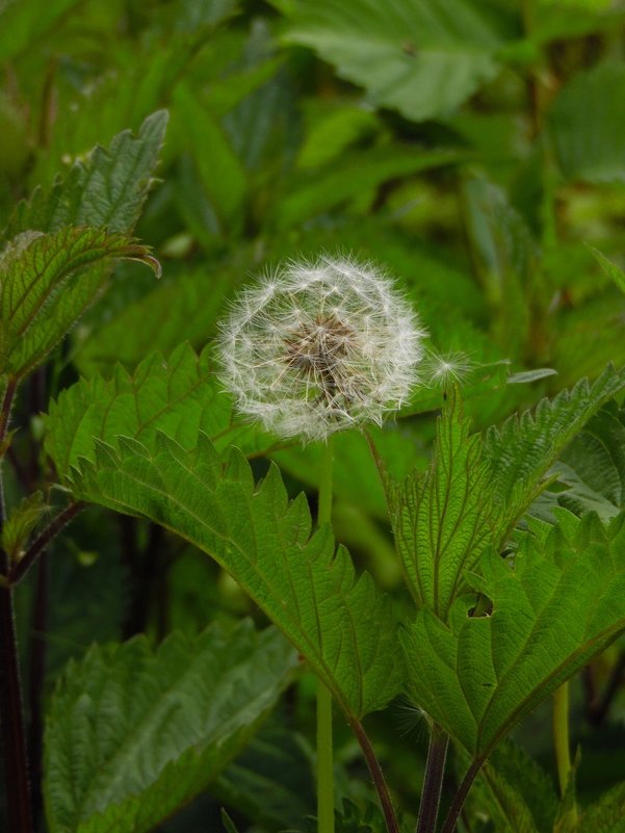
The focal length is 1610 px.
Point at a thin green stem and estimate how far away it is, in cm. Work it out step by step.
Location: (563, 746)
Opposite edges: (560, 686), (573, 826)
Size in the image = sqrt((573 - 560)^2 + (826 - 686)^2) = 141 px
Actual size: about 3.1 cm
Depth = focal length * actual size / size in the image = 1610 * 3.1 / 141 = 35.4 cm
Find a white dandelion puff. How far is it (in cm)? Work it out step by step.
Location: (320, 348)
Opposite edges: (223, 367), (422, 330)
Size in the image = sqrt((422 - 223)^2 + (367 - 330)^2) = 202 px
Actual size: about 4.3 cm
Depth = focal length * actual size / size in the image = 1610 * 4.3 / 202 = 34.3 cm
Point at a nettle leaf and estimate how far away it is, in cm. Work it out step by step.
Location: (260, 555)
Opposite edges: (120, 440), (400, 671)
Size in the image = sqrt((400 - 120)^2 + (671 - 440)^2) = 363 px
Actual size: about 7.1 cm
Depth = focal length * actual size / size in the image = 1610 * 7.1 / 363 = 31.5 cm
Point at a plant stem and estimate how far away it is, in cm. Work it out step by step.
Location: (36, 684)
Opposite edges: (34, 826), (43, 553)
Size in the image = sqrt((43 - 34)^2 + (826 - 553)^2) = 273 px
Actual size: about 7.4 cm
Depth = focal length * actual size / size in the image = 1610 * 7.4 / 273 = 43.6 cm
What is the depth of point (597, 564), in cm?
29.9
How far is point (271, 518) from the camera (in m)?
0.309
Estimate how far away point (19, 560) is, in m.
0.350
